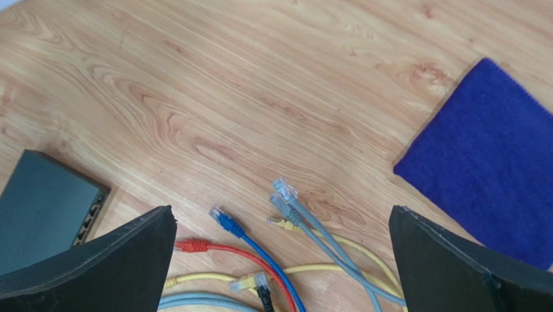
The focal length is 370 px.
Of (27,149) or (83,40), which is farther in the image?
(83,40)

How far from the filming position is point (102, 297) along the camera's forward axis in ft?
0.30

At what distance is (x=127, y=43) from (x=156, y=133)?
11.2cm

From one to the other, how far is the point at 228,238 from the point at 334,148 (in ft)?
0.49

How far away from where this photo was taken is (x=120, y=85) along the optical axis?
432 mm

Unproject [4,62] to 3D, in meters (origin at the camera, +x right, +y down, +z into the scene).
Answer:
(-0.323, -0.111, 0.450)

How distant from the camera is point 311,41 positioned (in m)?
0.41

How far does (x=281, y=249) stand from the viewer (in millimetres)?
394

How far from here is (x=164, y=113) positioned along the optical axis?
42.3 cm

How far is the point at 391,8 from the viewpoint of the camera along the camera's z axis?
408 mm

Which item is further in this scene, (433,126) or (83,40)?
(83,40)

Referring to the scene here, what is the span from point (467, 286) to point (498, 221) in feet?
1.10

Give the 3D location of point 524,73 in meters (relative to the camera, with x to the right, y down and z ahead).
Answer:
(0.260, -0.087, 0.387)

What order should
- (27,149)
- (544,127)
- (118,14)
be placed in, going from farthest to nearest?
1. (118,14)
2. (27,149)
3. (544,127)

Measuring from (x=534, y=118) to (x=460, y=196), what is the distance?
0.11 meters

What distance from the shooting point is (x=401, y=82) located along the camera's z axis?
39.9cm

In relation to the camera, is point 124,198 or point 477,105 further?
point 124,198

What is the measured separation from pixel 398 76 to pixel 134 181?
312 mm

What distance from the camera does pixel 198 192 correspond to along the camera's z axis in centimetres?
41.0

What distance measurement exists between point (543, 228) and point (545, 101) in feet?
0.43

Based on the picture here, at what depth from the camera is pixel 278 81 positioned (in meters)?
0.41

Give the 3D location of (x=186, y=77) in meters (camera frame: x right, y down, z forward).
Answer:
(-0.101, -0.088, 0.424)

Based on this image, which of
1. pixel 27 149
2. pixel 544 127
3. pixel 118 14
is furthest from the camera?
pixel 118 14
